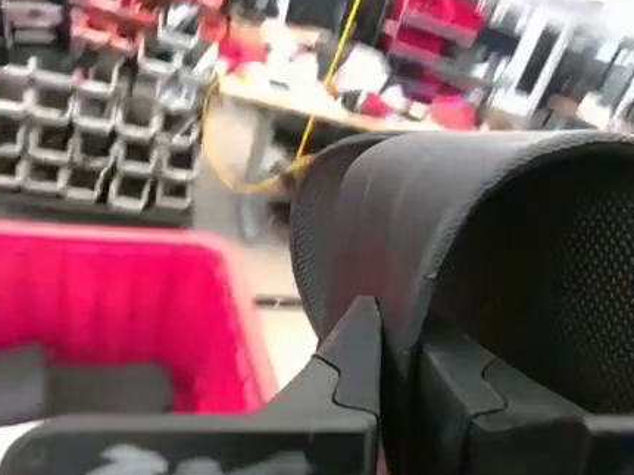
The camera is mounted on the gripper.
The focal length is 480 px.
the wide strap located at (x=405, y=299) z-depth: 0.3 feet.
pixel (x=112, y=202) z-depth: 7.1 feet.
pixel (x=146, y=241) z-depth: 1.5 feet.
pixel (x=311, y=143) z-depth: 8.1 feet.
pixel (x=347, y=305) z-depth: 0.4 feet.
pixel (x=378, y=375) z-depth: 0.2 feet.
